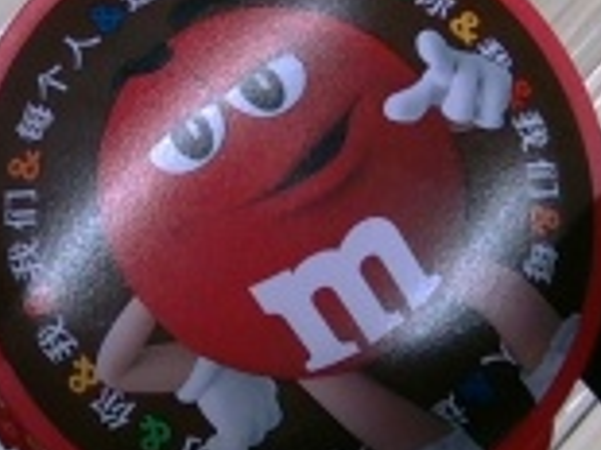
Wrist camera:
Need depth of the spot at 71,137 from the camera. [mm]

81

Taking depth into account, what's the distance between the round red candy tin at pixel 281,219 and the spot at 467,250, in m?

0.019

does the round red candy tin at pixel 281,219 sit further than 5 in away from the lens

No

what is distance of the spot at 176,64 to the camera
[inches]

3.2

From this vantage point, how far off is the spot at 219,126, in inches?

3.2

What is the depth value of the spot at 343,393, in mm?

83

